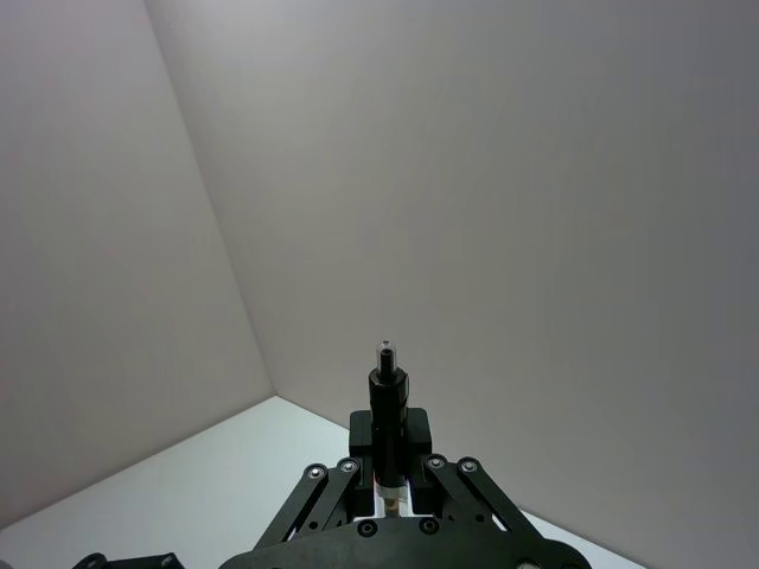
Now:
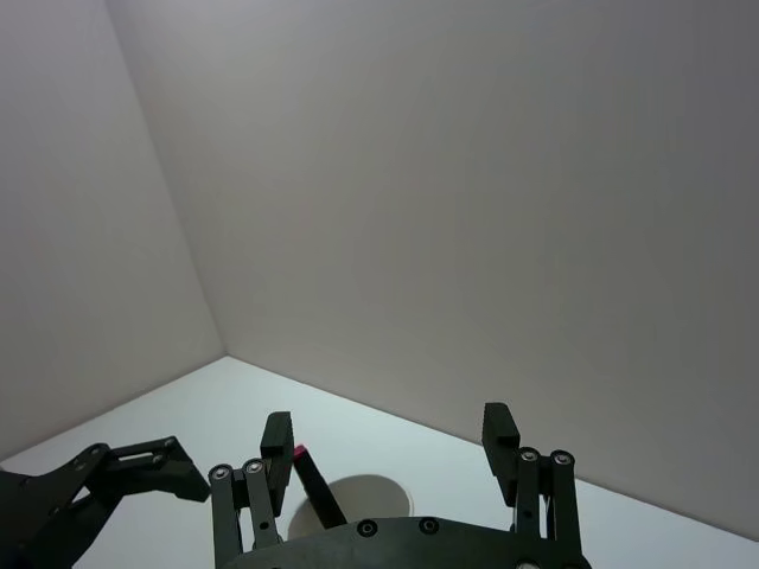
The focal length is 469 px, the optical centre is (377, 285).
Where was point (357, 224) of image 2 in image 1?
[398, 269]
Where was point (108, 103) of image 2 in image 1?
[159, 150]
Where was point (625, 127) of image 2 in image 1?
[703, 167]
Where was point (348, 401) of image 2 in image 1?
hidden
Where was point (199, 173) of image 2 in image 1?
[244, 215]
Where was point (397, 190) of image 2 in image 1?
[439, 235]
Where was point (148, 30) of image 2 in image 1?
[195, 79]
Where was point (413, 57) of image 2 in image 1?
[451, 95]
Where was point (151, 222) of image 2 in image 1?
[200, 263]
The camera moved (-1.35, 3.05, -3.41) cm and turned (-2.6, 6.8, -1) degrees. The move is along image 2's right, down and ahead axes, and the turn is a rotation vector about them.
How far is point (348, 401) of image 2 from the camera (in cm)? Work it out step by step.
Same point in image 1: hidden, so can't triangulate
Depth by eye ≈ 69.1 cm
